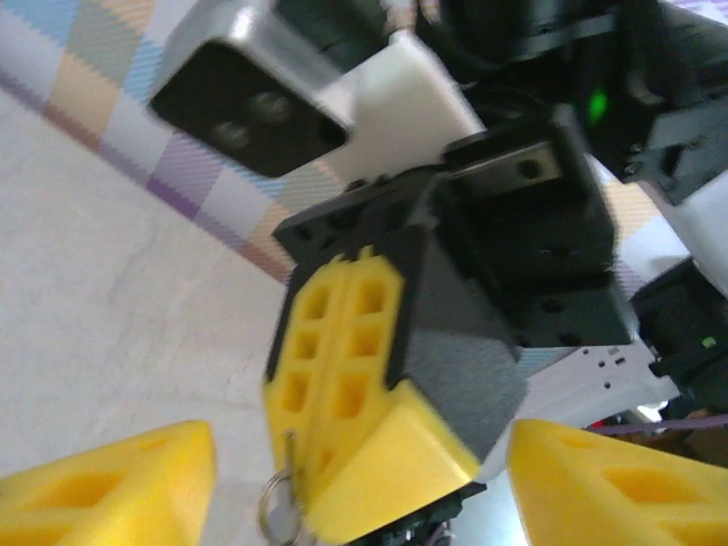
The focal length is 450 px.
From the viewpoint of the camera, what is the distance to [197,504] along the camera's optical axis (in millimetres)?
86

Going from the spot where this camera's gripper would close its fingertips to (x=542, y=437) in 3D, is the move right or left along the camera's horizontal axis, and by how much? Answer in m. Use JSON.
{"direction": "right", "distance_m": 0.032}

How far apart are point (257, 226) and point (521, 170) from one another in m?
0.640

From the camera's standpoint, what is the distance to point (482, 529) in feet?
1.947

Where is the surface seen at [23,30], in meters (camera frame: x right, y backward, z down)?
(-0.463, -0.614, -0.339)

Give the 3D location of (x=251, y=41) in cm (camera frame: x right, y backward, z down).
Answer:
(-2.2, -9.2, -4.8)

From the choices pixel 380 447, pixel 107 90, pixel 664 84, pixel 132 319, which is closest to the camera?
pixel 380 447

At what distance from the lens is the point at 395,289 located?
10.1 cm

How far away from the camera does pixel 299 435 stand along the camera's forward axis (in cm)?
10.2

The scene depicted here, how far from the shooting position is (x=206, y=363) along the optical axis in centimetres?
50.7

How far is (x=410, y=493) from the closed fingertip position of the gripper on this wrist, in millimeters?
16

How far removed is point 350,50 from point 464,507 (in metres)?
0.636

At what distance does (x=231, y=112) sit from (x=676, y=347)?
378 millimetres

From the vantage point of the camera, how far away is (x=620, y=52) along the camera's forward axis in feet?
0.543

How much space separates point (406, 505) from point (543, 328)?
67mm

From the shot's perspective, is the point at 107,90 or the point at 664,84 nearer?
the point at 664,84

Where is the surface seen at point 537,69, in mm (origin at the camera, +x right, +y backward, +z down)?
(69, -170, -79)

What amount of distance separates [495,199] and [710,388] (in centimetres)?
31.4

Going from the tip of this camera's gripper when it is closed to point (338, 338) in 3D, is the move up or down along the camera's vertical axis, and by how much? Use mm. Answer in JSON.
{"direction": "up", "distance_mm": 20}

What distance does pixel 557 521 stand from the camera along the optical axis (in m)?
0.073

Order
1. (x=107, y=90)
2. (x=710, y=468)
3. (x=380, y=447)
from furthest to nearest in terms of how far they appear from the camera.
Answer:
(x=107, y=90) → (x=380, y=447) → (x=710, y=468)

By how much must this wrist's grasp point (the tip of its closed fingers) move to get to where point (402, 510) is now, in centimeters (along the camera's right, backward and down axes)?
(0.9, -0.4, 1.6)

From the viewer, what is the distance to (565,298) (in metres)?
0.122

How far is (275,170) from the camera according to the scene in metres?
0.131

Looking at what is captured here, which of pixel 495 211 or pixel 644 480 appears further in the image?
pixel 495 211

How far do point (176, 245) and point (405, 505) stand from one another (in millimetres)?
576
